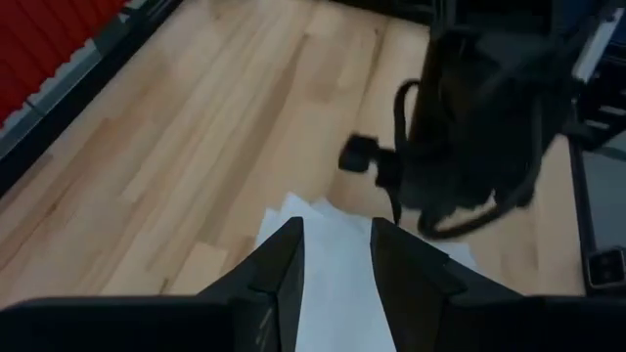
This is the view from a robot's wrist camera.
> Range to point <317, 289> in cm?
~36.0 centimetres.
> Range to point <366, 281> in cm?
~36.9 centimetres.
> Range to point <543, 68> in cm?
~16.9 centimetres.
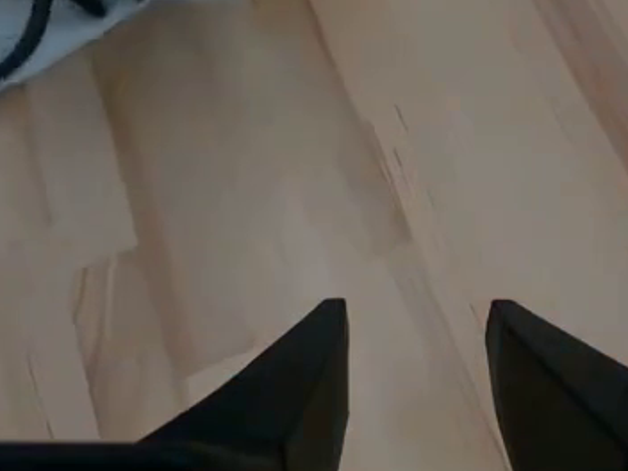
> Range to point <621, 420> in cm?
~6.0 centimetres.
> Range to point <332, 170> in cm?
~31.0 centimetres.
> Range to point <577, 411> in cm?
~6.7 centimetres.
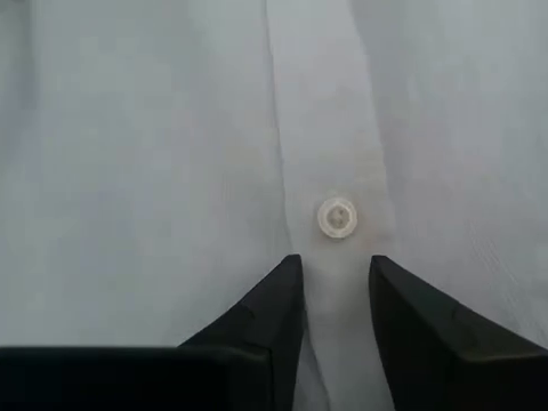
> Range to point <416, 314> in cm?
~6.9 centimetres.
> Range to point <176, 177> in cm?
~12.6 centimetres.
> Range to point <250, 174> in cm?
~12.3 centimetres.
